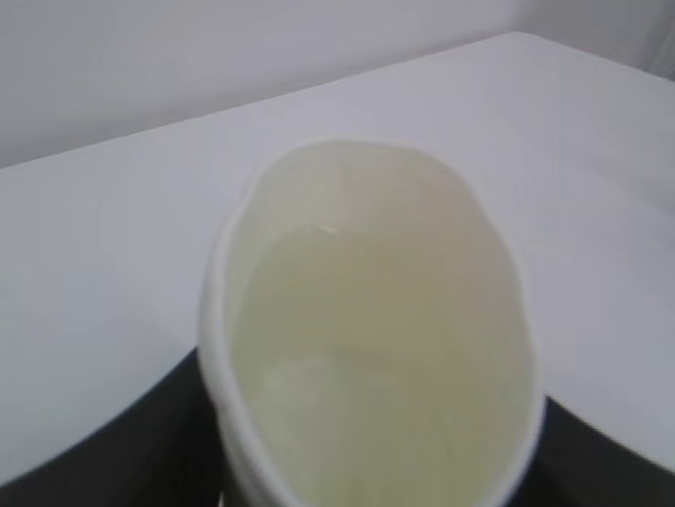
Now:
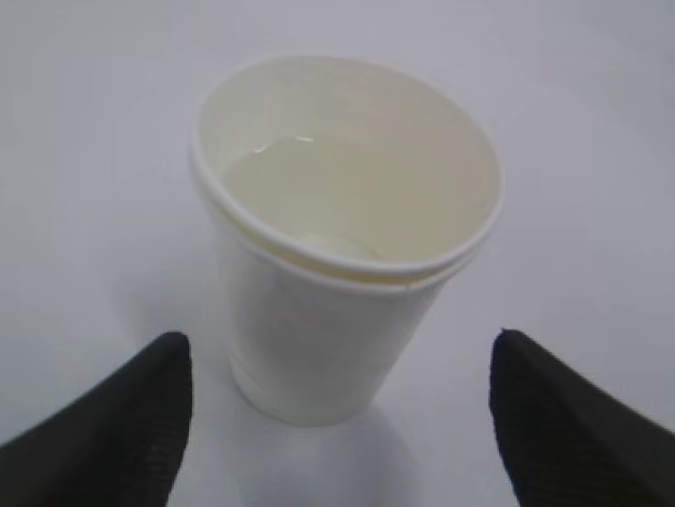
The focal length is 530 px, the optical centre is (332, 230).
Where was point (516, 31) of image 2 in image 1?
[479, 167]
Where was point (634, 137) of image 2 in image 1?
[632, 283]
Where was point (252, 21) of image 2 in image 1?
[211, 193]
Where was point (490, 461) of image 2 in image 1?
out of view
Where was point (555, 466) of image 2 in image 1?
on the gripper
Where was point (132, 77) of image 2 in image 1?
[84, 297]
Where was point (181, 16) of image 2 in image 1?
[131, 199]
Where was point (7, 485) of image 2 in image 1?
on the gripper
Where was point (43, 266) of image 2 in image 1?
out of view
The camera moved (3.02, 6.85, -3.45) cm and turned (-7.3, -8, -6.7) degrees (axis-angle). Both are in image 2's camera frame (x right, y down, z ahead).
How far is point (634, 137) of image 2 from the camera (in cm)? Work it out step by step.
Same point in image 1: (632, 283)
Lens distortion: small
Without the rotation = (632, 283) rotated by (7.3, 8, 6.7) degrees = (730, 259)
Shift in y = 259 - 137 = 122 px
Pixels from centre = 259 - 230 = 29 px
Depth = (focal length * move down - pixels from centre * move ahead) / shift = (530 * 6.85 - 29 * (-3.45)) / 122 = (3630.5 - (-100.05)) / 122 = 3730.55 / 122 = 30.6 cm
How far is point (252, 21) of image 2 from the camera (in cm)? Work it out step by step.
Same point in image 1: (211, 193)
Lens distortion: small
Without the rotation = (211, 193) rotated by (7.3, 8, 6.7) degrees = (294, 116)
Shift in y = 116 - 21 = 95 px
Pixels from centre = 116 - 230 = -114 px
Depth = (focal length * move down - pixels from centre * move ahead) / shift = (530 * 6.85 - (-114) * (-3.45)) / 95 = (3630.5 - 393.3) / 95 = 3237.2 / 95 = 34.1 cm
